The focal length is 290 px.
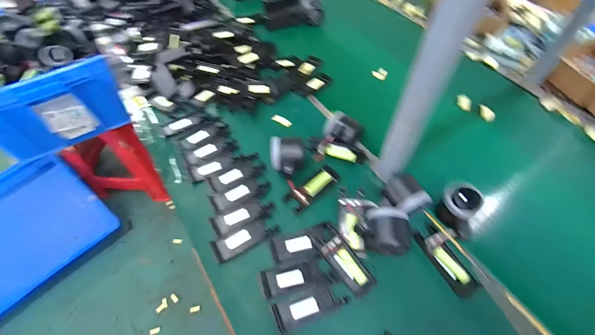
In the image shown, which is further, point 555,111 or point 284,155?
point 555,111

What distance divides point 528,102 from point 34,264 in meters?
1.639

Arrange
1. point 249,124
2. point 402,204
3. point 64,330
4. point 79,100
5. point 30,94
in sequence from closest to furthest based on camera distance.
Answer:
point 402,204, point 249,124, point 30,94, point 79,100, point 64,330

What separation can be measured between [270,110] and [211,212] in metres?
0.254

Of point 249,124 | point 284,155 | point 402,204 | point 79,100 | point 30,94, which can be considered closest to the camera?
point 402,204

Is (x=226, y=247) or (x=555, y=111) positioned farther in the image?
(x=555, y=111)

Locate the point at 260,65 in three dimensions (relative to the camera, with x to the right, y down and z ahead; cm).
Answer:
(-8.8, -24.1, 68.6)

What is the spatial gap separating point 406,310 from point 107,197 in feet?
4.200

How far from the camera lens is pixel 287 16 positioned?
81.6cm

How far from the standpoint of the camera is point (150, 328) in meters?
1.032

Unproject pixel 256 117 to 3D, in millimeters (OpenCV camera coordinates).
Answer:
(-86, -106, 606)

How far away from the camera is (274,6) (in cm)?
83.9

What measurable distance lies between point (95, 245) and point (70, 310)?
232mm

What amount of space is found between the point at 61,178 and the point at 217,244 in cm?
110.2

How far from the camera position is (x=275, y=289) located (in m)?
0.403

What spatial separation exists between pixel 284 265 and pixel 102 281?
1056 millimetres

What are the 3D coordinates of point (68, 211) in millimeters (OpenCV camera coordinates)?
(-916, 174, 1157)

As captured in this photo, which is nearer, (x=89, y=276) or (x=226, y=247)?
(x=226, y=247)

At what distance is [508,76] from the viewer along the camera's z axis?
26.93 inches

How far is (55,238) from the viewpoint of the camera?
3.715ft

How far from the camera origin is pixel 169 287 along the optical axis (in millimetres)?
1102

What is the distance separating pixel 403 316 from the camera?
0.386 meters

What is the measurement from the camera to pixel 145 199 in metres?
1.285
